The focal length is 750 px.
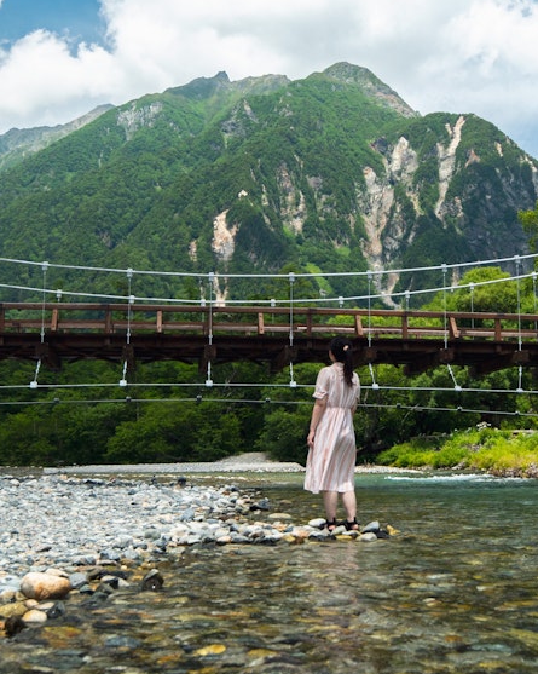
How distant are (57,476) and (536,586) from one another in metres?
24.0

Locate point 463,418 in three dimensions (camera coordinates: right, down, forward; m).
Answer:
(11.16, 4.66, 42.10)

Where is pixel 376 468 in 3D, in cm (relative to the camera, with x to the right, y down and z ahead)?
(564, 690, 3871)

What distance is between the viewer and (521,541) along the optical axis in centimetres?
760

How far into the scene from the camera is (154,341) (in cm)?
2160

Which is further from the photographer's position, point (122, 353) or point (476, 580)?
point (122, 353)

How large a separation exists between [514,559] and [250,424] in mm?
52911

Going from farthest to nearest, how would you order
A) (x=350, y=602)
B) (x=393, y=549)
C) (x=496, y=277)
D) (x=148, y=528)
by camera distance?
1. (x=496, y=277)
2. (x=148, y=528)
3. (x=393, y=549)
4. (x=350, y=602)

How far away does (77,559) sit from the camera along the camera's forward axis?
6433 mm

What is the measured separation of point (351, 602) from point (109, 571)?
83.9 inches

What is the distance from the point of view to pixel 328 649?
3.57m

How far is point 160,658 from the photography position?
3494mm

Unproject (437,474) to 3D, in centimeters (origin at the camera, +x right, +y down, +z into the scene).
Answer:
(704, 578, 3081)

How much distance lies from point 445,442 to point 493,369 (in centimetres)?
1782

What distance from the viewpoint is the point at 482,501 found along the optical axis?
1426cm

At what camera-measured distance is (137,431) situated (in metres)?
55.5

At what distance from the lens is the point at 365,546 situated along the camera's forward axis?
24.1 ft

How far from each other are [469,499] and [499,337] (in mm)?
7521

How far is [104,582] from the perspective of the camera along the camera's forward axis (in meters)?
5.35

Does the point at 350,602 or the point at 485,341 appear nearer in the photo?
the point at 350,602

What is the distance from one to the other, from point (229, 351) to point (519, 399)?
21581 mm

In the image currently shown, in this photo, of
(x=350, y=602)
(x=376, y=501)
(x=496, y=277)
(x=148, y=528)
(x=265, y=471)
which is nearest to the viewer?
(x=350, y=602)
